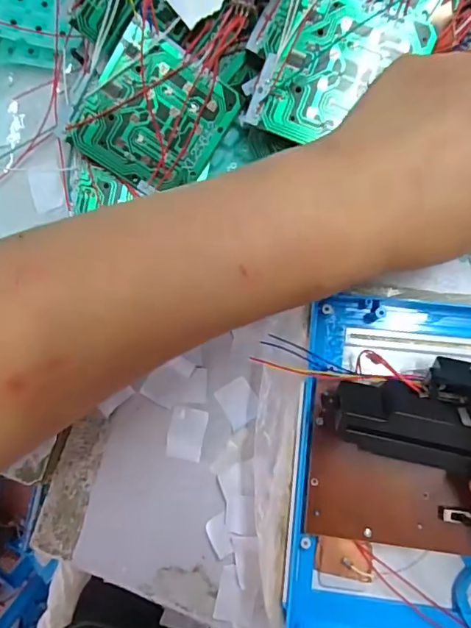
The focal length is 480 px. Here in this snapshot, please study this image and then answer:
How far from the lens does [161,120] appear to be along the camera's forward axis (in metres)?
0.257

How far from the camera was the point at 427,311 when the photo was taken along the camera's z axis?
0.785ft

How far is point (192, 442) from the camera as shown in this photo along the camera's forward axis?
272 mm

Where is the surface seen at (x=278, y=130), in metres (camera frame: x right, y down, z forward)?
(0.022, -0.093, 0.246)

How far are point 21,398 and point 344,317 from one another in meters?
0.152

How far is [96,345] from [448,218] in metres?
0.130

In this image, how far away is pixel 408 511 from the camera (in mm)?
220

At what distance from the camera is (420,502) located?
22.0cm

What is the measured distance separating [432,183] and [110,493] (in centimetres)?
23.2

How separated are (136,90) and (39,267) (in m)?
0.142

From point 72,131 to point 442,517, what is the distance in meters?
0.258

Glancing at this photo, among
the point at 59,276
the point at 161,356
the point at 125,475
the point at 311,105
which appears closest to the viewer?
the point at 59,276

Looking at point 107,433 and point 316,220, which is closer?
point 316,220

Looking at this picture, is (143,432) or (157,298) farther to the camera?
(143,432)

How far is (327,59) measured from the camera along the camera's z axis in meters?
0.239

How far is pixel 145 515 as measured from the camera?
0.900 feet

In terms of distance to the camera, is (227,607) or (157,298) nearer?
(157,298)

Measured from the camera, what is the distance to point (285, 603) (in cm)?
21.9

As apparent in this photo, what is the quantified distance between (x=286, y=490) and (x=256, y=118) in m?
0.184

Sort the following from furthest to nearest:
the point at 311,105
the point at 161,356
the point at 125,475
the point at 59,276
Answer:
the point at 125,475 → the point at 311,105 → the point at 161,356 → the point at 59,276

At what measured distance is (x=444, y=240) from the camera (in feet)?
0.576

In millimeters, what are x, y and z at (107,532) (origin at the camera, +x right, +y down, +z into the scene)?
(-73, 124, 275)

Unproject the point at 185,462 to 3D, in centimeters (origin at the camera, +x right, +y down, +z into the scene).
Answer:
(-2.8, 8.4, 27.3)
